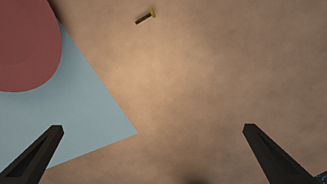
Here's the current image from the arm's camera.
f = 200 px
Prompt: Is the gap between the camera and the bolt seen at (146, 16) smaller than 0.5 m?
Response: Yes

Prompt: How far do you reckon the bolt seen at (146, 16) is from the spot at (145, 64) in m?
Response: 0.073 m

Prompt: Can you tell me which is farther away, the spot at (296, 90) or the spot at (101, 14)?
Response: The spot at (296, 90)

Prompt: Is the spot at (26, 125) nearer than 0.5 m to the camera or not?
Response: Yes

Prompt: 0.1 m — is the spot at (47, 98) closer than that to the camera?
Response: No

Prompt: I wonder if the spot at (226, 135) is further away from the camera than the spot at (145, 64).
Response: Yes

